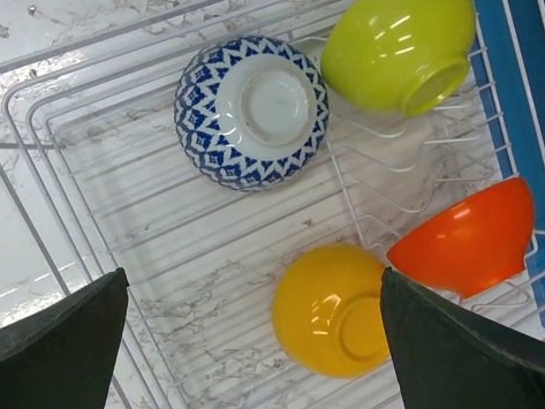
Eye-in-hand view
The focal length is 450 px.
From the viewpoint of someone looking back toward the camera, is the lime-green bowl seen at 394,54 on their right or left? Answer: Left.
Is the red-orange bowl seen at 469,249 lost if only the right half of the frame is kept? Answer: No.
